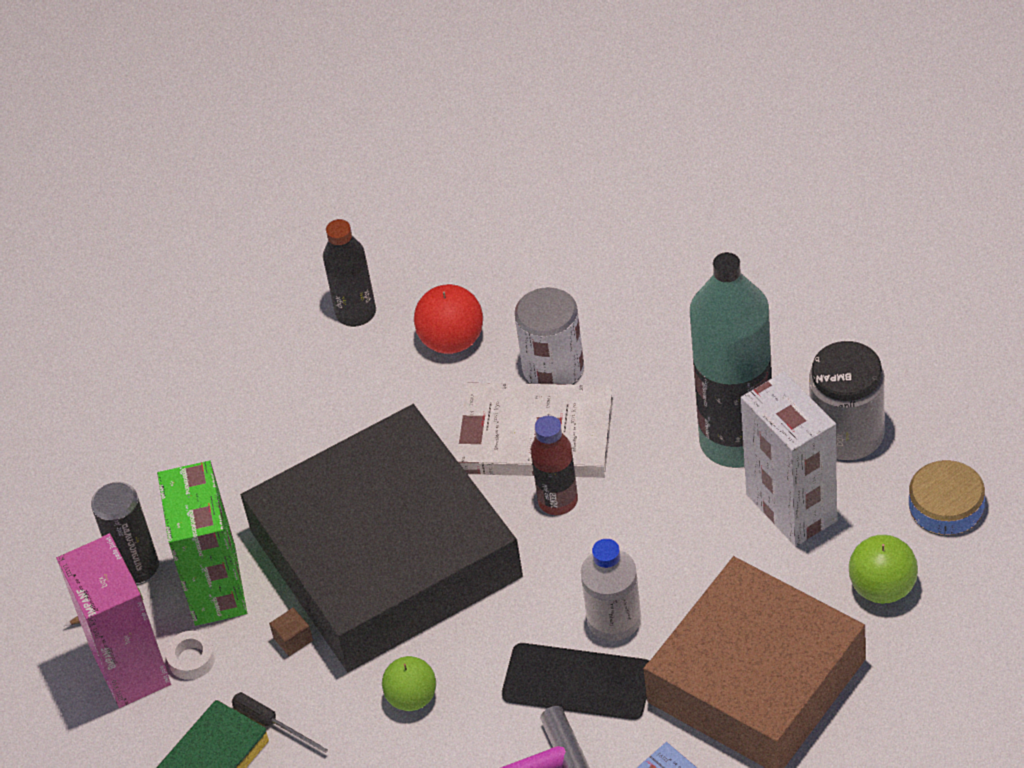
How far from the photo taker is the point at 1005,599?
10.567 ft

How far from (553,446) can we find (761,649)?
33.7 centimetres

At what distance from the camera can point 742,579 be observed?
318.7cm

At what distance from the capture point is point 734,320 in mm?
3179

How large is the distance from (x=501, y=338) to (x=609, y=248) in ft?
0.619

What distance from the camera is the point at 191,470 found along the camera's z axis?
10.609ft

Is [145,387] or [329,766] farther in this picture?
[145,387]

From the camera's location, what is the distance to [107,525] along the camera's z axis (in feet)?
10.678

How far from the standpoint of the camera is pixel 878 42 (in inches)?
148.60

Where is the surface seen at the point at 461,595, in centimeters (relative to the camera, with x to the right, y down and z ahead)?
(-5.6, 23.6, 326.0)

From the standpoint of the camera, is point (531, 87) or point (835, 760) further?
point (531, 87)

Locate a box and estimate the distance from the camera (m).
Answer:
(790, 458), 3.167 m

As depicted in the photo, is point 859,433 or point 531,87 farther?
point 531,87

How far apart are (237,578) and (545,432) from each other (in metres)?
0.380

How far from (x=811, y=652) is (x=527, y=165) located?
33.93 inches

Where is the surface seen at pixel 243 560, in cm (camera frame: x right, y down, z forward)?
(-30.8, 20.3, 335.3)

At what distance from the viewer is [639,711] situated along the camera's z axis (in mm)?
3166

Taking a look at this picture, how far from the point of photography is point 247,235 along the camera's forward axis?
3.669 metres
